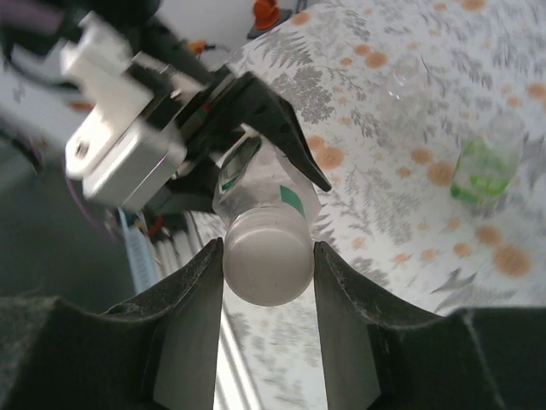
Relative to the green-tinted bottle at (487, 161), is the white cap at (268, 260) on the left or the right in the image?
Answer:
left
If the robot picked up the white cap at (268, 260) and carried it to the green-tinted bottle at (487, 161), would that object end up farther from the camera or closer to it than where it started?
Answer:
farther
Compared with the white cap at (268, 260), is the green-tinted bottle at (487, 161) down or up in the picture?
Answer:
up
